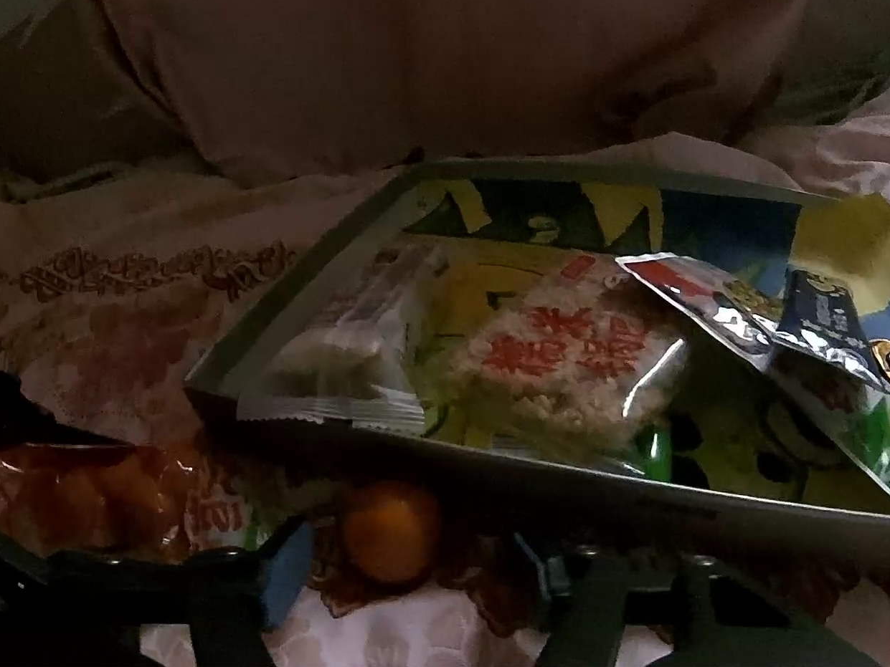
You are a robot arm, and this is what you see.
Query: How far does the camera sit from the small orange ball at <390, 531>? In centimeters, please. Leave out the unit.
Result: 15.7
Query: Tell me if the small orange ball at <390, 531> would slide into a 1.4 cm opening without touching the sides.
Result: Nope
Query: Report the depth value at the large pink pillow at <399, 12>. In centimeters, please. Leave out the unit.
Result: 48.3
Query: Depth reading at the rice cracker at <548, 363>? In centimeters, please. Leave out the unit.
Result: 17.1
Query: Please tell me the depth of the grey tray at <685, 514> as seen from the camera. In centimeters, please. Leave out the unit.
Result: 13.3
